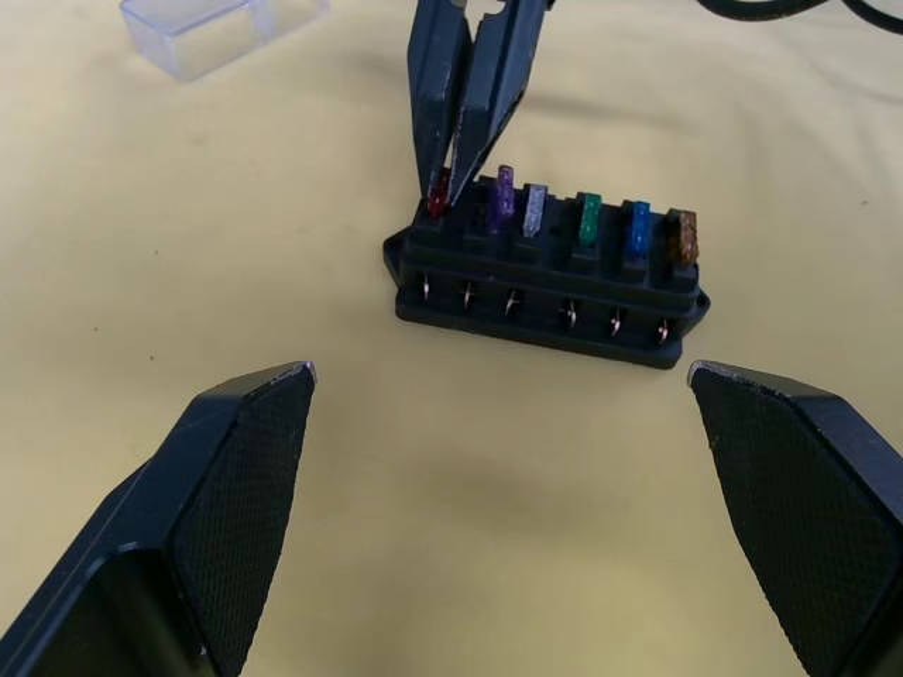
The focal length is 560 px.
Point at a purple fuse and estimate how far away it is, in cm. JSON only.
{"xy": [502, 191], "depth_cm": 17.5}
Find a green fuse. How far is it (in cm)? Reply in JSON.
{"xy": [590, 200], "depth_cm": 17.7}
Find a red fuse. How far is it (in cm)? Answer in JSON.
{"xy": [438, 203], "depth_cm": 17.8}
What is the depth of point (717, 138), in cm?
25.7
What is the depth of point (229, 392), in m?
0.08
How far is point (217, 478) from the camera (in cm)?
6.4
